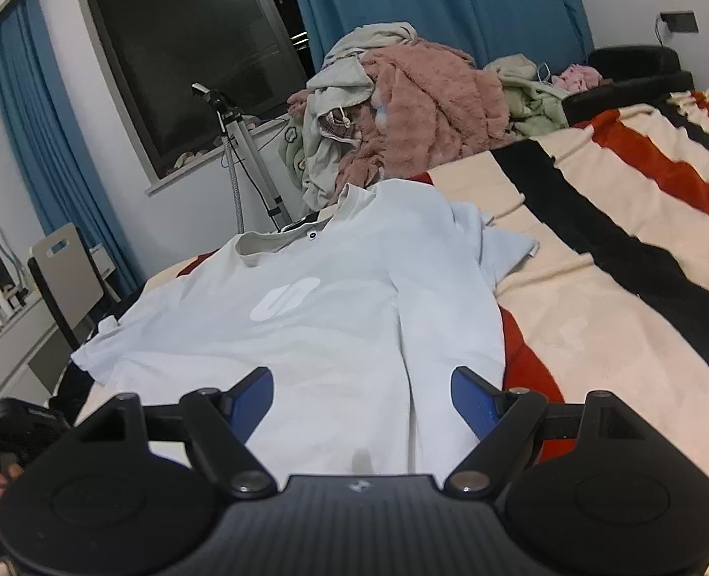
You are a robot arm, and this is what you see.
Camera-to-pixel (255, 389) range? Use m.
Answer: 0.117 metres
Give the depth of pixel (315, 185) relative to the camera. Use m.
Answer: 1.245 metres
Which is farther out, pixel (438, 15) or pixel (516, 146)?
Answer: Pixel (438, 15)
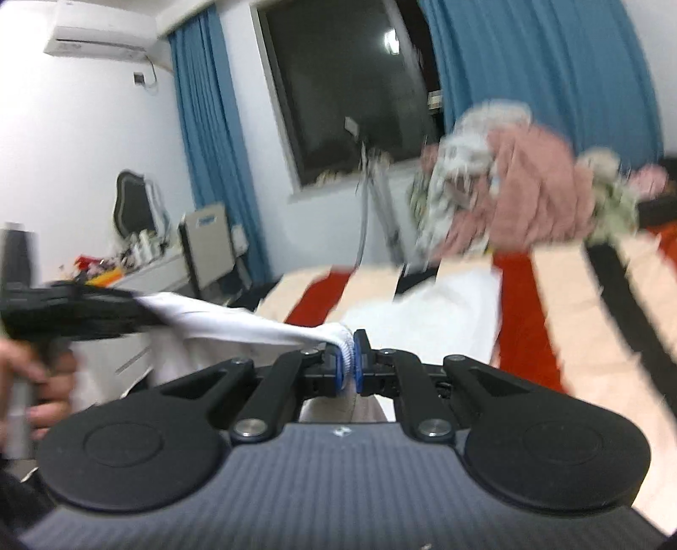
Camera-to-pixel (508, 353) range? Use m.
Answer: 0.359 metres
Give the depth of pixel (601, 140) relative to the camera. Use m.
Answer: 1.179 metres
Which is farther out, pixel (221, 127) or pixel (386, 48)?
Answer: Pixel (221, 127)
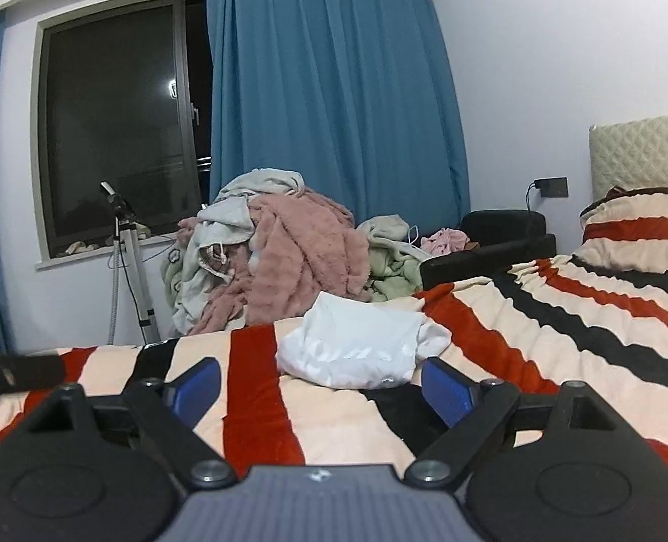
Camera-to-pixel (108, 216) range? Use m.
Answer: 1.688 metres
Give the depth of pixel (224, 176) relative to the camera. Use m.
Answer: 1.660 metres
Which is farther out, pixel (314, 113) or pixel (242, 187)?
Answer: Pixel (314, 113)
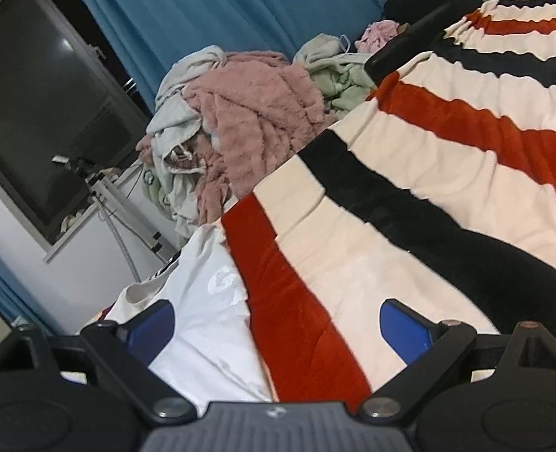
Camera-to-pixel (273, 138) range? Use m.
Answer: 1.182 metres
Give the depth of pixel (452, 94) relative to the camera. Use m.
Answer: 0.536 metres
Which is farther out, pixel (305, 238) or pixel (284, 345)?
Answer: Pixel (305, 238)
